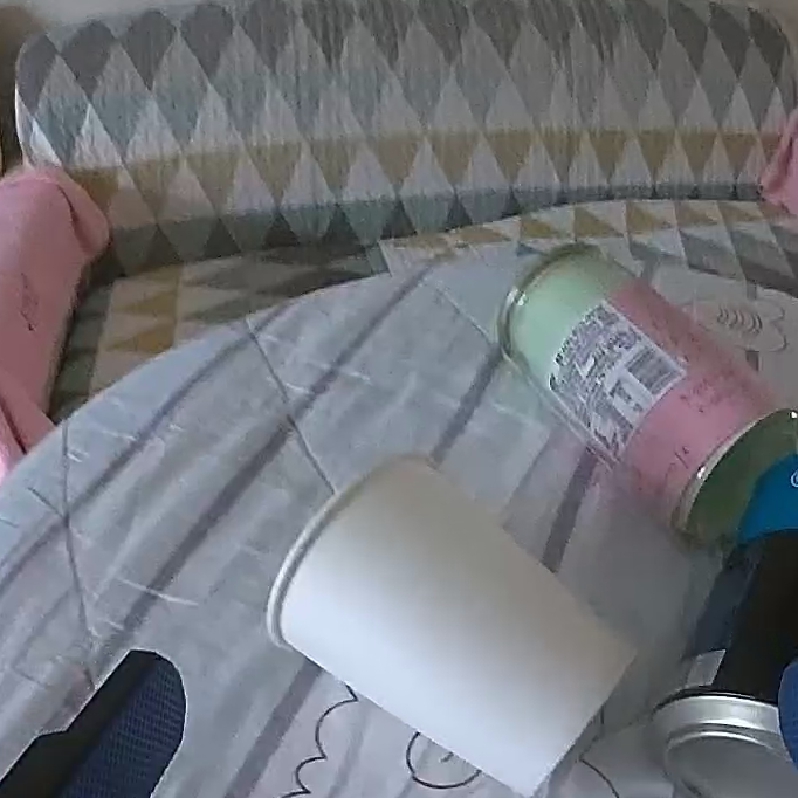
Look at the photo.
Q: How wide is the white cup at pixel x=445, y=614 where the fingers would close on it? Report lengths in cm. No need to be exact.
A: 6 cm.
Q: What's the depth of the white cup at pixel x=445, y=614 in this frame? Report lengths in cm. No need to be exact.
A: 18 cm.
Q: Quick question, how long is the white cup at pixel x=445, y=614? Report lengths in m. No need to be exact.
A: 0.09 m.
